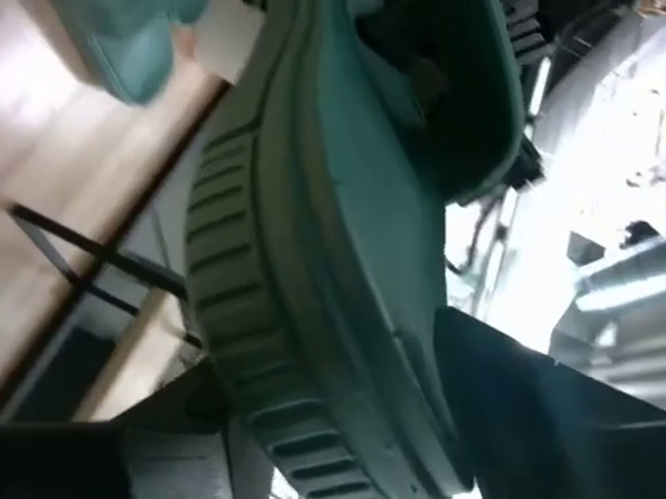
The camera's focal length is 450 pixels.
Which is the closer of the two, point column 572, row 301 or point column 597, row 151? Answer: point column 572, row 301
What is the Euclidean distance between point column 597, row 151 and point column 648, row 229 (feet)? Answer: 3.7 feet
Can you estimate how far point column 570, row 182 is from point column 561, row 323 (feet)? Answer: 4.7 feet
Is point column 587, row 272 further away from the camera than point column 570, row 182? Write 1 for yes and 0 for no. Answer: 0
